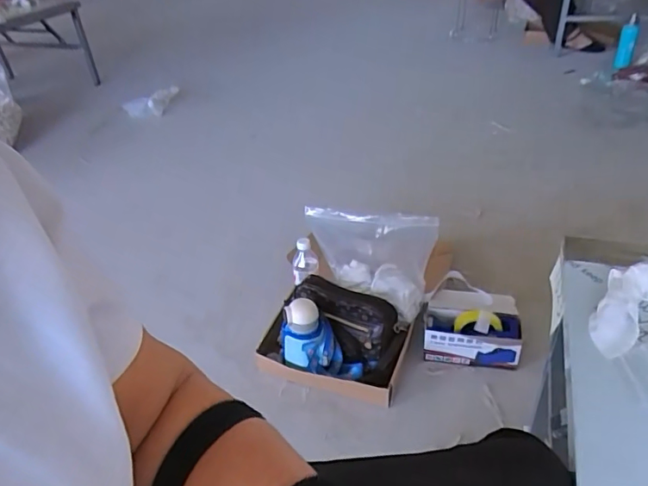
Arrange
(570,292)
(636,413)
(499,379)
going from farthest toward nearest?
(499,379) → (570,292) → (636,413)

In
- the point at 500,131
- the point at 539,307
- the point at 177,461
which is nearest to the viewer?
the point at 177,461

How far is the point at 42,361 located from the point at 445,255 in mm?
1253

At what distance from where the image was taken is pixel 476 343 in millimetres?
1078

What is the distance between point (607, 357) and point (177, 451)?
49.5 cm

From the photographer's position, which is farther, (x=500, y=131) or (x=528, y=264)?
(x=500, y=131)

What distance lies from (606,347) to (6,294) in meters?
0.60

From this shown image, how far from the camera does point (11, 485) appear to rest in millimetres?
163

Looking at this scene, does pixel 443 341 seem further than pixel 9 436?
Yes

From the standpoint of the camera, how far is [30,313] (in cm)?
18.4

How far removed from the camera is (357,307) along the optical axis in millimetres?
1080

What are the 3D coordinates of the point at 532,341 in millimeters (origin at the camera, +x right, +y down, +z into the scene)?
(508, 241, 1197)

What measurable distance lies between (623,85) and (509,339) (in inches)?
74.54

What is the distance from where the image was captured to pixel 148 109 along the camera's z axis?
99.63 inches

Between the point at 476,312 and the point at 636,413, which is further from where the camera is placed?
the point at 476,312

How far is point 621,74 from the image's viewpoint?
241.5 centimetres

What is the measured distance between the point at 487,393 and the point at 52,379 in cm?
103.3

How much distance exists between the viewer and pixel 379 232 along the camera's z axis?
1060 millimetres

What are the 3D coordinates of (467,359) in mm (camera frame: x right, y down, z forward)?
(327, 266, 1117)

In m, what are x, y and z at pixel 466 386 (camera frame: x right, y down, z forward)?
(0.318, 0.319, 1.091)

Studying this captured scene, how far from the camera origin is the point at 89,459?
0.19m

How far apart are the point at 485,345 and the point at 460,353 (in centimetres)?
6.2

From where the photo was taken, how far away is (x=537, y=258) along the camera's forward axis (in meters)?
1.46
